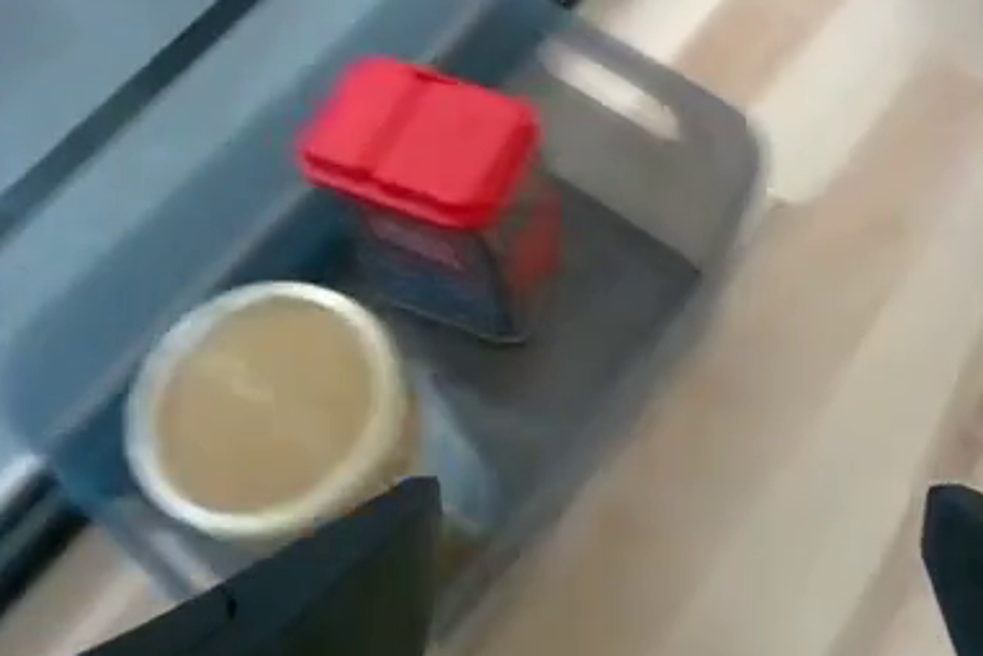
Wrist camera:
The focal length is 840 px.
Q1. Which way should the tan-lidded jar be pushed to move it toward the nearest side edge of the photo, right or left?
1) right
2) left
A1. 2

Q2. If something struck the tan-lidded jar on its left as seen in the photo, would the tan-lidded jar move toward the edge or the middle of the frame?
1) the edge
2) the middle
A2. 2

